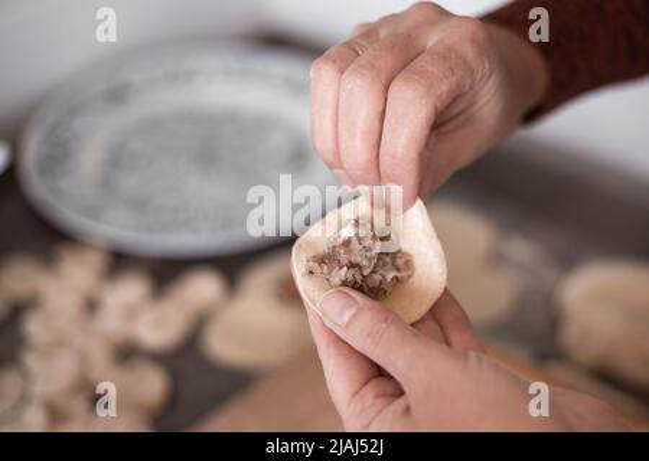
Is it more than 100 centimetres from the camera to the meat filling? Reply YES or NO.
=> NO
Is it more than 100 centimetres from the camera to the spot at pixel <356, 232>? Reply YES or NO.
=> NO
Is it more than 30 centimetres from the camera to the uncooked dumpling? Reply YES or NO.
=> YES
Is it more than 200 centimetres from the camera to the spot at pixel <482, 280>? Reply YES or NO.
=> NO
